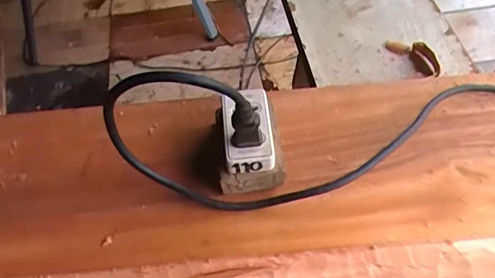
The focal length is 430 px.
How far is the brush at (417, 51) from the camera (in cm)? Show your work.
Opposite edges: (385, 41), (441, 73)
Actual span across the view ≈ 7.8 cm
Apparent span = √((441 - 385)² + (73 - 41)²) = 64 px
Depth = focal length × actual span / apparent span = 430 × 7.8 / 64 = 52.4 cm
